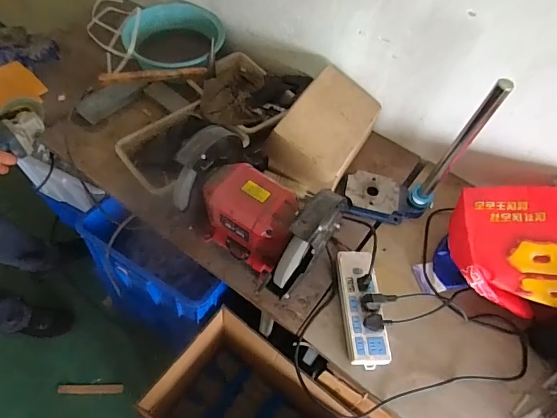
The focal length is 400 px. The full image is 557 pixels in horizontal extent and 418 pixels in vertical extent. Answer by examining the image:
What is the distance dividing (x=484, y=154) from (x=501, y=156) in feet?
0.123

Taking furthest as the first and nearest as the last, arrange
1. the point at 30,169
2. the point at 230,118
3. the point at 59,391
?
1. the point at 59,391
2. the point at 30,169
3. the point at 230,118

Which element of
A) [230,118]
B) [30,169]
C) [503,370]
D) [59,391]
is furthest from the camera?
[59,391]

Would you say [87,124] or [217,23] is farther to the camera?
[217,23]

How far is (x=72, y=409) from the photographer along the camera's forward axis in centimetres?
139.2

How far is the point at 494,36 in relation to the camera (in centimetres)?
83.0

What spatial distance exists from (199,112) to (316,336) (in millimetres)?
636

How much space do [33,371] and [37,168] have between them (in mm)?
778

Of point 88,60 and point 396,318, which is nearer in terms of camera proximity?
point 396,318

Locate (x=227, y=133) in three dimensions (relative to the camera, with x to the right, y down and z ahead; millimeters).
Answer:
(-106, -155, 821)

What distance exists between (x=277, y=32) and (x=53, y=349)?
4.571 feet

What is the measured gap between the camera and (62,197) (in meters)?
1.439

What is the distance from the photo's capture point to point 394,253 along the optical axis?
38.27 inches

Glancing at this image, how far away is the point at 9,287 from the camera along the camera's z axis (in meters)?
1.456

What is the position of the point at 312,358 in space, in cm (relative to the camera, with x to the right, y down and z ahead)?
(8.4, 37.9, 103.3)

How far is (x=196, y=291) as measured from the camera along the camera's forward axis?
1164 millimetres

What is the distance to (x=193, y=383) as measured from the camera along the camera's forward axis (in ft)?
4.381

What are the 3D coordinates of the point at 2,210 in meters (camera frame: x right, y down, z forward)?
(-0.929, 0.004, 1.300)

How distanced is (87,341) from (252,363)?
66.3 centimetres

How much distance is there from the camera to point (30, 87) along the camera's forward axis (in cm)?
96.7

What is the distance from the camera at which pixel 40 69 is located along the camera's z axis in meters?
1.243

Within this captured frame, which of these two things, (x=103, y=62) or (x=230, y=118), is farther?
(x=103, y=62)

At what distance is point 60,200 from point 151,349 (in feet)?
2.139
